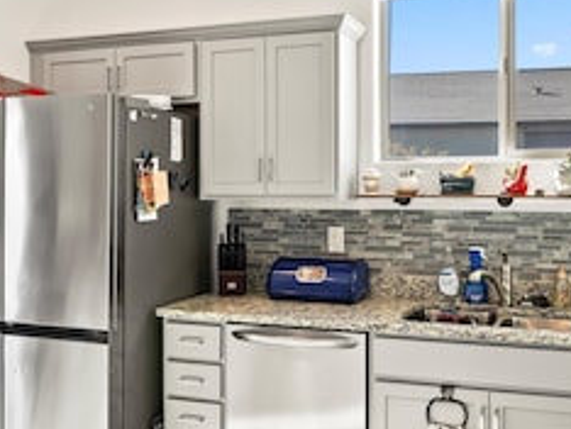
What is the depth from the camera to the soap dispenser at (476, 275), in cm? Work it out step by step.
Opposite edges: (475, 245), (475, 304)
Actual size parallel to the image plane ≈ 25.8 cm
Apparent size = 304 - 245 = 59 px
Focal length ≈ 710 px
Distance = focal length × actual size / apparent size = 710 × 25.8 / 59 = 310.5 cm
